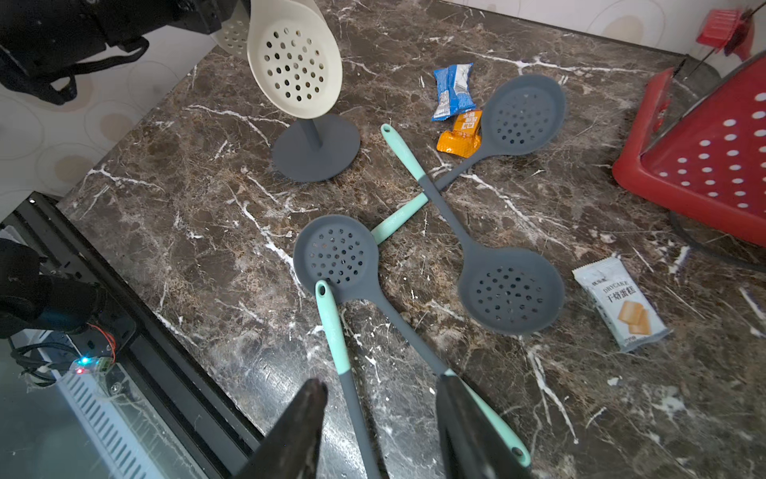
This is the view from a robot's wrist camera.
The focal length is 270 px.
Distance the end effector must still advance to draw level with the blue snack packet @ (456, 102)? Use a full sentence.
The gripper's remaining advance to be level with the blue snack packet @ (456, 102) is 36.6 centimeters.
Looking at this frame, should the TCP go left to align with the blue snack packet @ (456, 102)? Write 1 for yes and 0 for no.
0
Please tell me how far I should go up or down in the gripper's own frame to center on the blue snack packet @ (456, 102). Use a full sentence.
The up/down offset of the blue snack packet @ (456, 102) from the tool axis, in the gripper frame, is 7.8 centimeters up.
